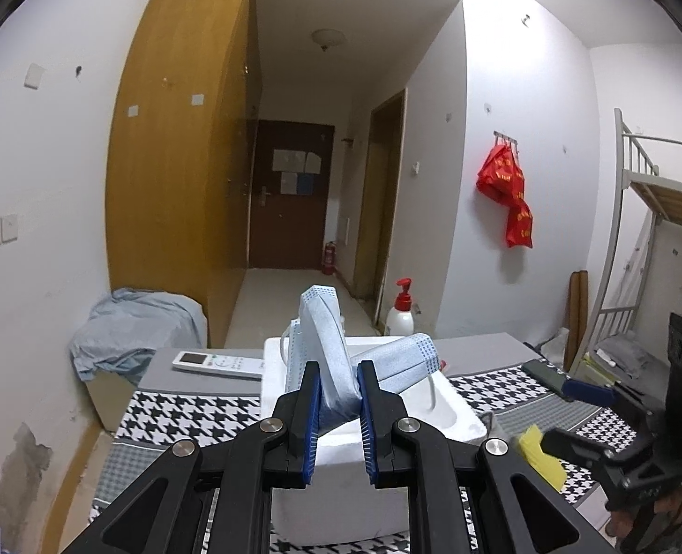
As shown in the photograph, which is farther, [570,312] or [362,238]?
[362,238]

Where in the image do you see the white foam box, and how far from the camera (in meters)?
(457, 418), 0.203 meters

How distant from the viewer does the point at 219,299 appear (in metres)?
1.781

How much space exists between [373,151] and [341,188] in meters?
1.159

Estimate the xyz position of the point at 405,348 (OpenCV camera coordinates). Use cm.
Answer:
(3.3, 3.6, 14.2)

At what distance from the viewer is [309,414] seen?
0.080 metres

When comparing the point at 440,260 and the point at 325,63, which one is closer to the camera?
the point at 440,260

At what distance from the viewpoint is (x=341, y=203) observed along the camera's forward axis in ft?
12.345

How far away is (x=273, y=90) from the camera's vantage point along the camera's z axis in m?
3.278

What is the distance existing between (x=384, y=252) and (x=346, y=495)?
245.3cm

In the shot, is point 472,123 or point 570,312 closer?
point 472,123

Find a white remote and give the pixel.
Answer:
(219, 365)

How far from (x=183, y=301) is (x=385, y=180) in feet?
7.308

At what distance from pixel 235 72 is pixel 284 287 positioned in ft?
7.871

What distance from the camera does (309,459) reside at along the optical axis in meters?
0.065

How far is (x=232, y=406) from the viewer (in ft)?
1.322

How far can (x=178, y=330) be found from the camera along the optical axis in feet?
3.593

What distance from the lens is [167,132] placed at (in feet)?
3.578

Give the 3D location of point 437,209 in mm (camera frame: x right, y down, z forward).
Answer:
(575, -409, 1638)
